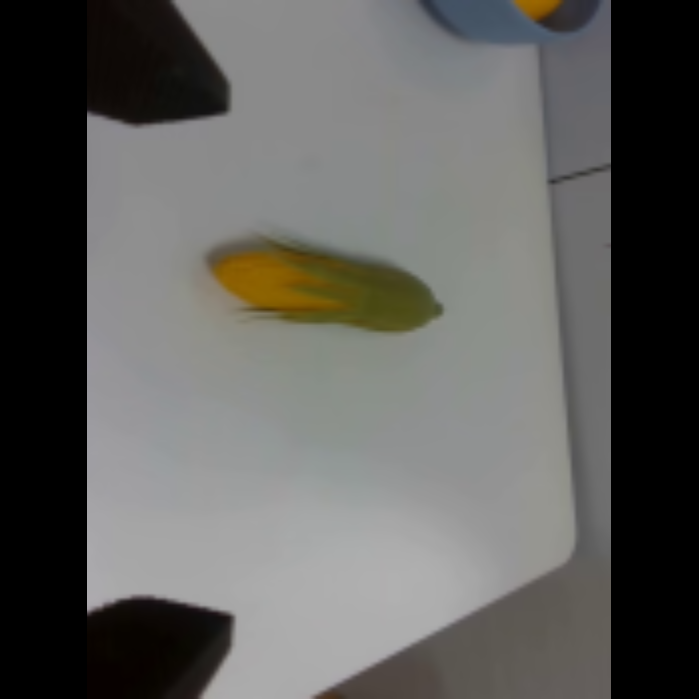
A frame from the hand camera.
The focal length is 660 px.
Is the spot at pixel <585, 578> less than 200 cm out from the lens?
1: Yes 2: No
1
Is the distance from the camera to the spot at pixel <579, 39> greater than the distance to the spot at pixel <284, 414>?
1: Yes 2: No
1
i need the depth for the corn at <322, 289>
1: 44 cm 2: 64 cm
1
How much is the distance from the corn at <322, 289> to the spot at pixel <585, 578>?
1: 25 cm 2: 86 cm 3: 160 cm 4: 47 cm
4
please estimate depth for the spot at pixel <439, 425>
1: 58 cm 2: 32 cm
1
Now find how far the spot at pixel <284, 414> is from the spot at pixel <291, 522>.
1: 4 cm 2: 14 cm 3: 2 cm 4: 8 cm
4
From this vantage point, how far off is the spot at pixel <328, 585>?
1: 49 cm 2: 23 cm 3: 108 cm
1
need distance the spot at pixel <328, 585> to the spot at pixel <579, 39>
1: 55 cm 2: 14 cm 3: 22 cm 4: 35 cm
1
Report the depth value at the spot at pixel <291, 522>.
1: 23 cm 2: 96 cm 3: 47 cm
3
